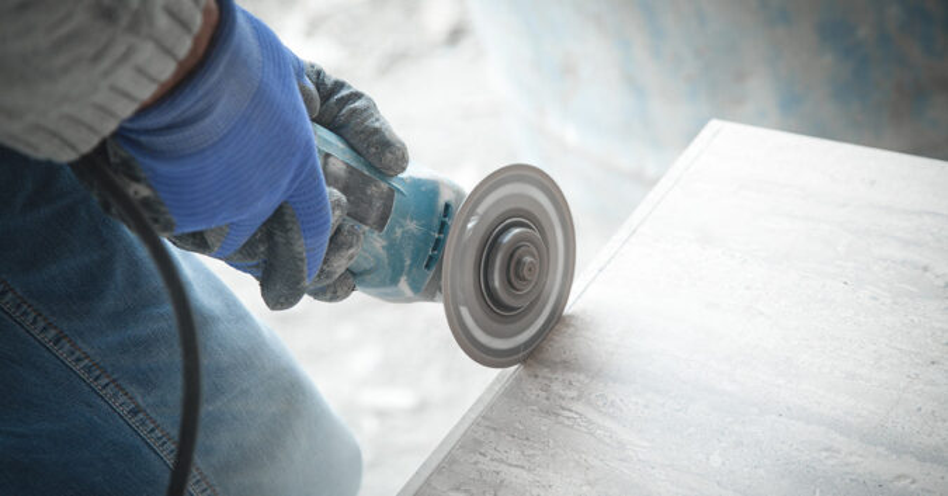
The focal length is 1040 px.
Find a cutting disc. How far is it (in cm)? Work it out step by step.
Position in the image: (509, 264)
Endpoints: (489, 366), (527, 166)
Size in the image = √((527 - 489)² + (366 - 166)²) = 204 px
Actual size ≈ 11.2 cm
Distance = focal length × actual size / size in the image = 1040 × 11.2 / 204 = 57.1 cm
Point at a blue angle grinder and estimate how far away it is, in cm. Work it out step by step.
Position in the image: (462, 246)
Endpoints: (316, 145), (563, 302)
Size in the image = √((563 - 316)² + (302 - 145)²) = 293 px
Actual size ≈ 16.4 cm
Distance = focal length × actual size / size in the image = 1040 × 16.4 / 293 = 58.2 cm
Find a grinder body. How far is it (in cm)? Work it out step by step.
Position in the image: (393, 222)
Endpoints: (315, 124), (436, 299)
Size in the image = √((436 - 315)² + (299 - 124)²) = 213 px
Actual size ≈ 12.2 cm
Distance = focal length × actual size / size in the image = 1040 × 12.2 / 213 = 59.6 cm
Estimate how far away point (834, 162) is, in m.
0.666
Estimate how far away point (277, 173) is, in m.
0.485
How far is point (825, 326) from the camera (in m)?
0.568
